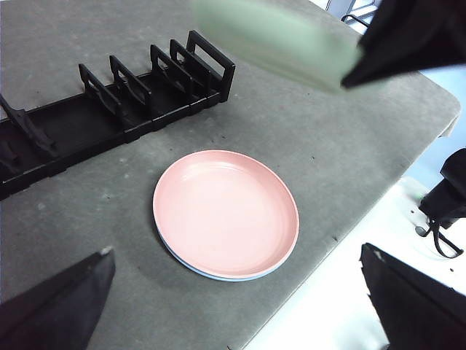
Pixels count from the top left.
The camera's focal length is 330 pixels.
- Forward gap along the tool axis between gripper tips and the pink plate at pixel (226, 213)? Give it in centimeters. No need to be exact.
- About 32 cm
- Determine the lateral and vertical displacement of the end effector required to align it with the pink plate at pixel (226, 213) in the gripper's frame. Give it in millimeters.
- Left 19 mm, down 147 mm
